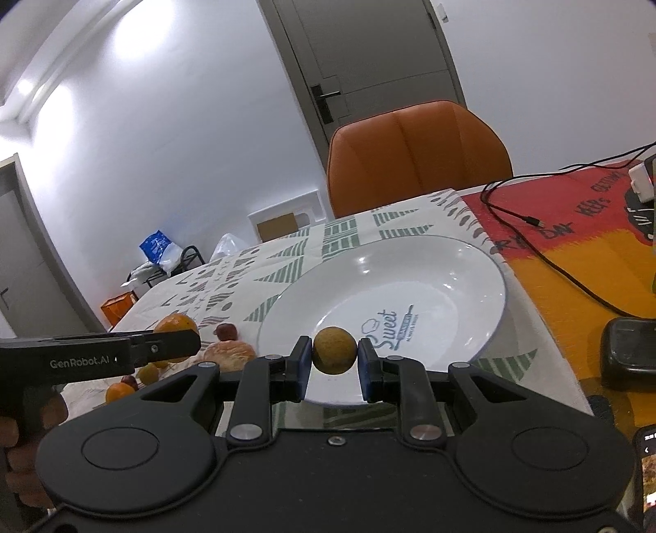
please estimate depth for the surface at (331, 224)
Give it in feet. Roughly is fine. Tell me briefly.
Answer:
2 feet.
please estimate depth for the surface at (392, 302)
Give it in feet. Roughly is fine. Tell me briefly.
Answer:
1 foot.
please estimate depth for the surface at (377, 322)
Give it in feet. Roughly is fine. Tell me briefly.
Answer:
1 foot.
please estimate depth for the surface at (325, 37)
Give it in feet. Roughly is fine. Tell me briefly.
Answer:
4 feet.
